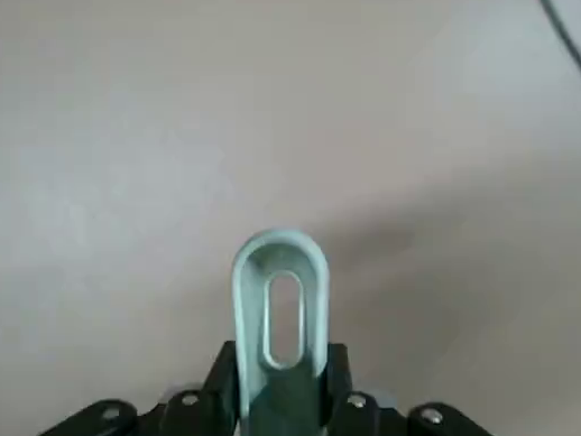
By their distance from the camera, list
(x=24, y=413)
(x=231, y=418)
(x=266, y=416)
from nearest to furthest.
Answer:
(x=231, y=418), (x=266, y=416), (x=24, y=413)

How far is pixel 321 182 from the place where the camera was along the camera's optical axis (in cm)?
37.7

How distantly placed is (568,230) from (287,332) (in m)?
0.275

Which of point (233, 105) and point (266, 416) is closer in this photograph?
point (266, 416)

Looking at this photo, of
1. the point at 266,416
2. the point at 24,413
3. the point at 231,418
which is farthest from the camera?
the point at 24,413

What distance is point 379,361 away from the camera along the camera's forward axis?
0.383m

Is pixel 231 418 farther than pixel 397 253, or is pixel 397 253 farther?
pixel 397 253

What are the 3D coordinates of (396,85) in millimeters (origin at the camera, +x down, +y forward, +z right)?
(-116, 379, 93)

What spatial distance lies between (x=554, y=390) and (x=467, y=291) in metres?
0.130

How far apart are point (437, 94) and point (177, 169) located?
23.6 centimetres

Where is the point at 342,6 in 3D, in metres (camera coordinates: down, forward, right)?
(-0.183, 0.375, 0.045)

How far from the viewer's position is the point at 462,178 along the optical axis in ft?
1.260

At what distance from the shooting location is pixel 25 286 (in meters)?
0.364

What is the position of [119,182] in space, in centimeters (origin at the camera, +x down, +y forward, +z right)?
(-3.0, 36.7, -14.2)

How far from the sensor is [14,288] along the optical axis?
0.364 meters

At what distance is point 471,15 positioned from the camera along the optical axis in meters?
0.381

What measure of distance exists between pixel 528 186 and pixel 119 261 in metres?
0.367

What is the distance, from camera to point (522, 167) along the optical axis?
387mm

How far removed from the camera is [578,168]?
15.35 inches

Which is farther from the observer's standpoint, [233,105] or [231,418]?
[233,105]

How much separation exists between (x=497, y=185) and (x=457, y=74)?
106 mm

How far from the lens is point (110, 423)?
10.1 cm

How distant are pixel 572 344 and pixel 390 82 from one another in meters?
0.298
